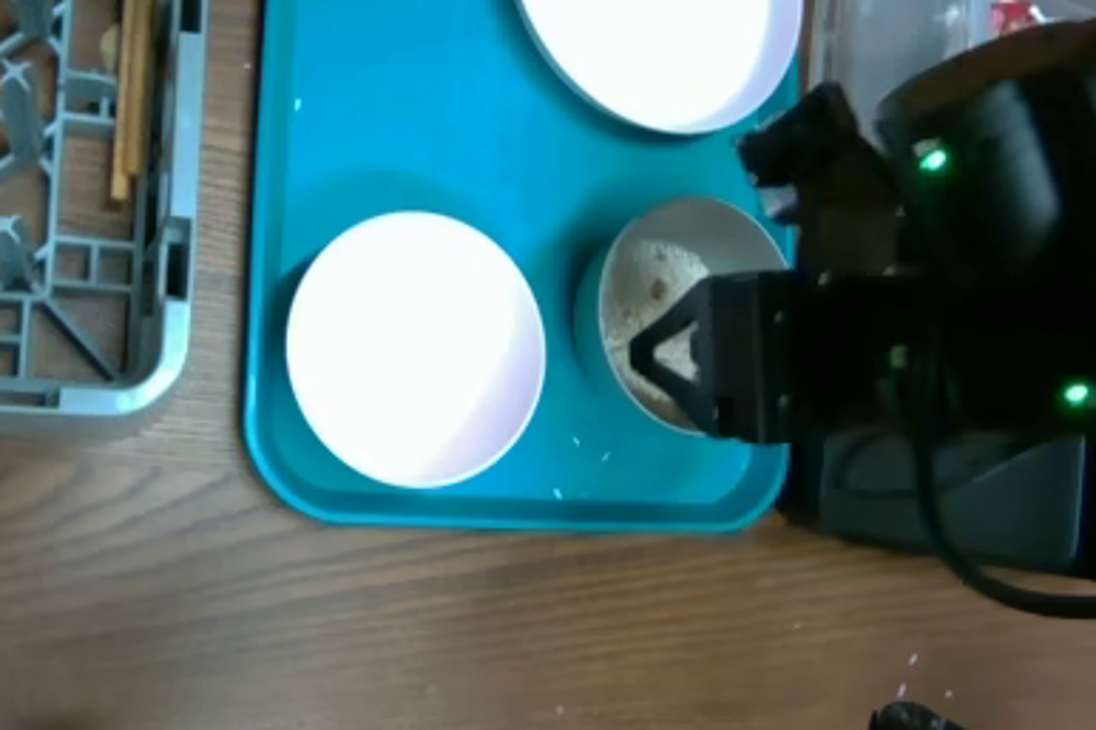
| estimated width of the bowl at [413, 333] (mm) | 118 |
